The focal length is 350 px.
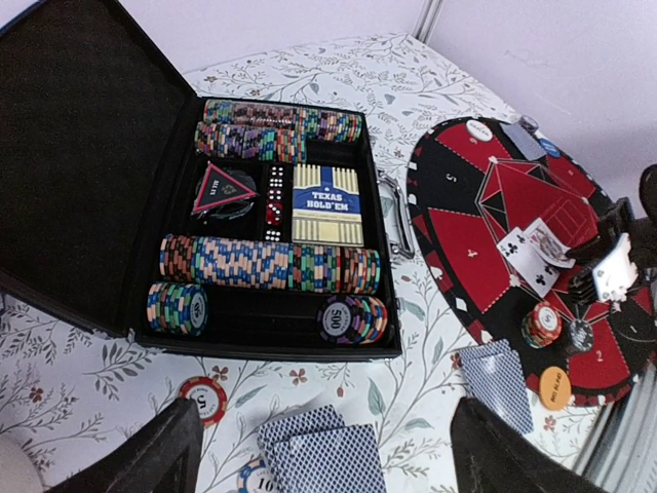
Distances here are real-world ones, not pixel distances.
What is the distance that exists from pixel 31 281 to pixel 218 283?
0.144 metres

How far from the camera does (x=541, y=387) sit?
287mm

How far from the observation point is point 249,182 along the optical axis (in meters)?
0.343

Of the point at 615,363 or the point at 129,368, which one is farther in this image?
the point at 615,363

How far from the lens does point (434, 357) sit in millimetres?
294

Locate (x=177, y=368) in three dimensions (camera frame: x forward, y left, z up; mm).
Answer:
(248, 117, -99)

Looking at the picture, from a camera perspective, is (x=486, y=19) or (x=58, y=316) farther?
(x=486, y=19)

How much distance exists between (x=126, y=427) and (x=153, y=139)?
0.854 ft

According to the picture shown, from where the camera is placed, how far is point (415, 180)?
1.345 ft

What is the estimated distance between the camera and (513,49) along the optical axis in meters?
0.585

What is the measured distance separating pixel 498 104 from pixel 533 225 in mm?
309

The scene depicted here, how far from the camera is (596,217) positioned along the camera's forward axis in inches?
18.57

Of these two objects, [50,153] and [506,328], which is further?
[506,328]

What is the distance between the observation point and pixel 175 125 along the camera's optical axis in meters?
0.339

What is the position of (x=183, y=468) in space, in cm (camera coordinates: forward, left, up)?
(7.8, 4.0, -6.3)

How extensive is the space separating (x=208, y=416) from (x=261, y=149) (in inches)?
9.94

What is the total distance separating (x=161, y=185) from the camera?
0.293 m
